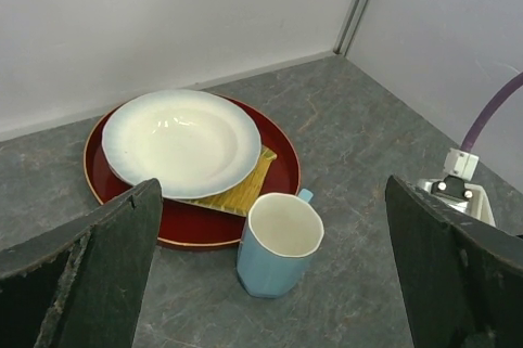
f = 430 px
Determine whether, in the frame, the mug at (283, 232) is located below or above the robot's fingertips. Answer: In the frame, the mug at (283, 232) is below the robot's fingertips.
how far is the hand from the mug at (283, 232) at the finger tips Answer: Around 30.5 centimetres, I'd say.
